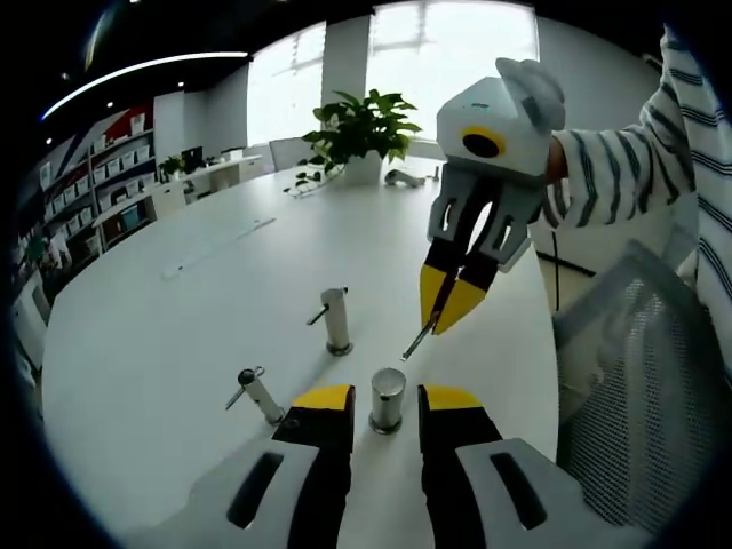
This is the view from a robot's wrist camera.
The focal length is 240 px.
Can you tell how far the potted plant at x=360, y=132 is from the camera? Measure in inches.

Looks like 28.1 in.

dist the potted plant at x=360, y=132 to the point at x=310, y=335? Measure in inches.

Around 28.8 in.

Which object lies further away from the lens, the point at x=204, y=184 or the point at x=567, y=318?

The point at x=204, y=184 lies farther out.

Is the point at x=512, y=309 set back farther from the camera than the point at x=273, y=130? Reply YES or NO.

NO

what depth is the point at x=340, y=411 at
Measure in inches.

That's 3.4 in.

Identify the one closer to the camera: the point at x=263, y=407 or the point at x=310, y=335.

The point at x=263, y=407, it seems.

